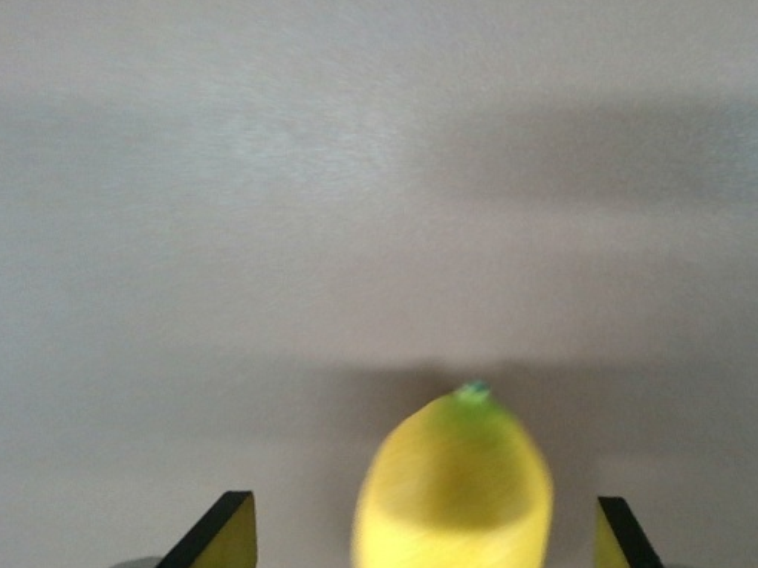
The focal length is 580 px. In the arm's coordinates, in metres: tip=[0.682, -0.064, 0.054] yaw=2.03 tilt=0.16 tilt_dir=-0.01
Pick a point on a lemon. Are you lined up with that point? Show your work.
Lemon: at (452, 525)
Where the gripper would land: (426, 524)
Offset right in the image ≈ 0.008 m
Offset up in the image ≈ 0.003 m
Image right, in the arm's axes = (cos(yaw), sin(yaw)) = (cos(2.03), sin(2.03)) = (-0.443, 0.896)
Image up, in the arm's axes = (-sin(yaw), cos(yaw)) = (-0.896, -0.443)
Move = offset right × image right + offset up × image up = 0.008 × (-0.443, 0.896) + 0.003 × (-0.896, -0.443) = (-0.006, 0.006) m
New position = tip + move = (0.682, -0.064) + (-0.006, 0.006) = (0.676, -0.058) m
Length of the move = √((-0.006)² + 0.006²) = 0.008 m
Lined up (within 0.02 m)? 0.008 < 0.02, so yes
